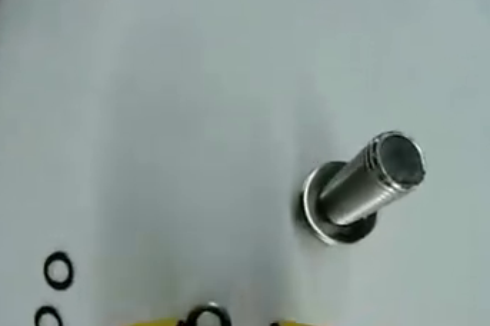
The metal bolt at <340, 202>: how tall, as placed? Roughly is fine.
I'd say 0.07 metres.
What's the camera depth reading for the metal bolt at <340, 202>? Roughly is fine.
That's 0.10 metres.
